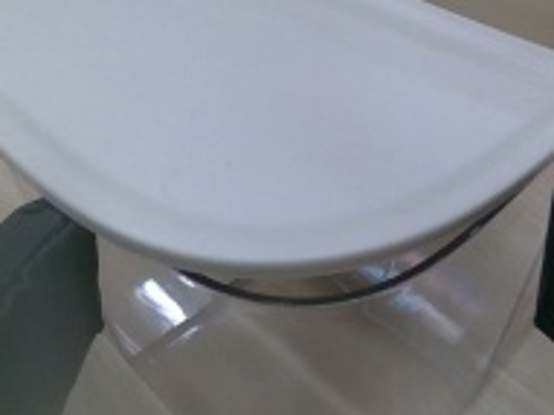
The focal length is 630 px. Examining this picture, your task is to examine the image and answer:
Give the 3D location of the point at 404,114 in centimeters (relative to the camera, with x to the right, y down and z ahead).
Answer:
(1.9, -1.4, 9.3)

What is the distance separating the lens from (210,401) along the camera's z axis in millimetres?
207

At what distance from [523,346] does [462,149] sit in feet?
0.494

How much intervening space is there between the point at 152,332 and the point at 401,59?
0.152 metres

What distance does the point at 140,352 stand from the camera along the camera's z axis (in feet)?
0.725

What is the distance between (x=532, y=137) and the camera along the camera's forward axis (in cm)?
8.9

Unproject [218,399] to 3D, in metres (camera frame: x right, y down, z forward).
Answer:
(-0.019, 0.062, 0.208)

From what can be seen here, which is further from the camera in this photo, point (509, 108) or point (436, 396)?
point (436, 396)

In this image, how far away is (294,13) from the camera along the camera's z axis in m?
0.127

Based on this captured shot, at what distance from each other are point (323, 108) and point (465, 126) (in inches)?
0.82

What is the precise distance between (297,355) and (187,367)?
38 millimetres

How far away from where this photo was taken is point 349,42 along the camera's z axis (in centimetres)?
11.4

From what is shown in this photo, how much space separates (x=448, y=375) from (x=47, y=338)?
0.160 metres

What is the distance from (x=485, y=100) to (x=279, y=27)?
1.76 inches

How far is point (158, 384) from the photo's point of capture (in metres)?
0.213

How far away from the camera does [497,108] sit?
93mm

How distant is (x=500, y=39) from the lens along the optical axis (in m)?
0.126

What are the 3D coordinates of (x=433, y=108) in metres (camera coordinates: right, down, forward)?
(0.023, -0.015, 0.094)

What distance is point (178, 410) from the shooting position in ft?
0.676
